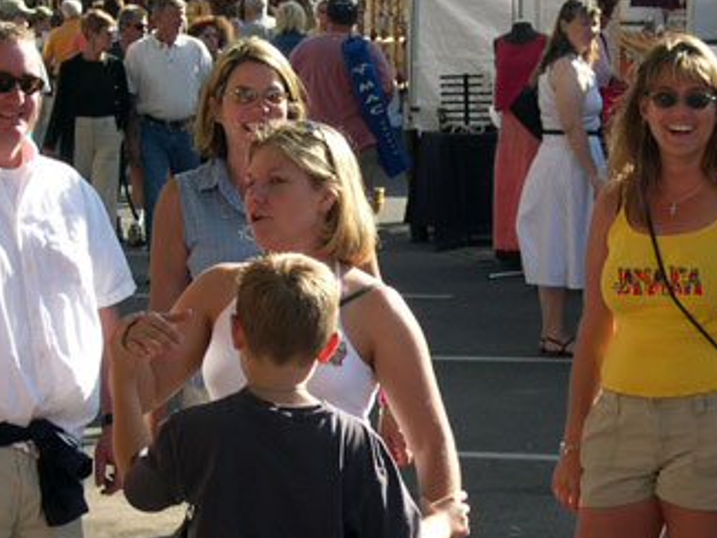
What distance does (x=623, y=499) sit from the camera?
174 inches

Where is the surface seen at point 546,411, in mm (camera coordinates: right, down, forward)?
(908, 689, 9614)

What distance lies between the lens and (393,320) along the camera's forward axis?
3.82 metres

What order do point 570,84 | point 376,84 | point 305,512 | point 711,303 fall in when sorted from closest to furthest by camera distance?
point 305,512
point 711,303
point 570,84
point 376,84

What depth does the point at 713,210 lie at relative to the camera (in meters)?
4.56

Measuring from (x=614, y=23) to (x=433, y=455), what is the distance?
12795 mm

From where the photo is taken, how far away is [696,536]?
4366 mm

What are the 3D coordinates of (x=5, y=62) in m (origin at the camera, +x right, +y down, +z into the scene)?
(-0.75, -0.44, 4.18)

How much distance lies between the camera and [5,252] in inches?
162

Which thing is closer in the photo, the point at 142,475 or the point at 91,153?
the point at 142,475

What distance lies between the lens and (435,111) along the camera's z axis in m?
17.2

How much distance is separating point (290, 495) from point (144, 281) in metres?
11.0

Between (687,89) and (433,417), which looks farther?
(687,89)

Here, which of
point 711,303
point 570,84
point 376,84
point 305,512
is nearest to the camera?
point 305,512

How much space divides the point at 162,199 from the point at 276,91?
15.2 inches

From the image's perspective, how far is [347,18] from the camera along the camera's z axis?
13.5 metres

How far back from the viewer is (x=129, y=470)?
353 centimetres

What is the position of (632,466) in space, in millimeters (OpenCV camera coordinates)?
(609, 440, 4424)

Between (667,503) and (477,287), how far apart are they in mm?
9375

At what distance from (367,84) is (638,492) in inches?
361

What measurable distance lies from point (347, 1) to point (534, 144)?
1.62 m

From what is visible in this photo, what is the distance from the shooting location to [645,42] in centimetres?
1368

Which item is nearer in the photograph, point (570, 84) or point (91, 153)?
point (570, 84)
